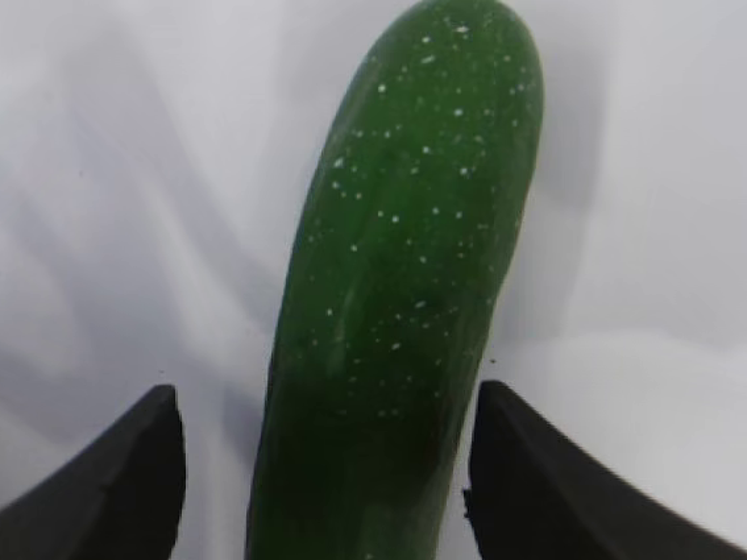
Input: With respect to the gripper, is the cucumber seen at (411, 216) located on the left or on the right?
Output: right
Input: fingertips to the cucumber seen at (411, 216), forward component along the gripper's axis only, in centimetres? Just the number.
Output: 1.7
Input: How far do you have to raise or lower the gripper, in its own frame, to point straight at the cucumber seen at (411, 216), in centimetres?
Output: up: 3.6
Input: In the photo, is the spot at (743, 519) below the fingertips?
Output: yes
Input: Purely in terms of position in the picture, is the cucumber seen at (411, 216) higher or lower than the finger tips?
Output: higher
